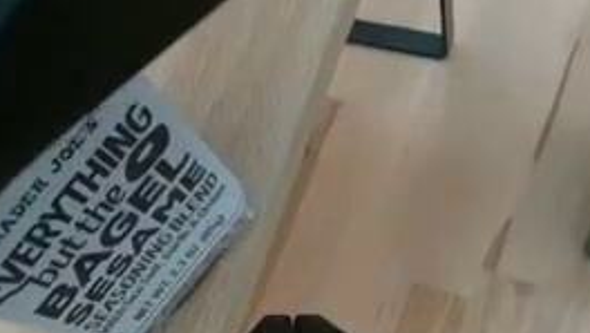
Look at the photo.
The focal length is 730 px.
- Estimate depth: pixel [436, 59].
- around 31.7 centimeters
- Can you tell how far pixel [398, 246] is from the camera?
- around 29.3 centimeters
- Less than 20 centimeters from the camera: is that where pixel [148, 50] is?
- yes
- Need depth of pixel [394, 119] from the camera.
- around 31.2 centimeters
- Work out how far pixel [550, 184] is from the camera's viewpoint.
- around 28.9 centimeters
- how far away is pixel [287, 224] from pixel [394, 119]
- around 6.3 centimeters
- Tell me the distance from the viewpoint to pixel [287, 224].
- around 30.7 centimeters
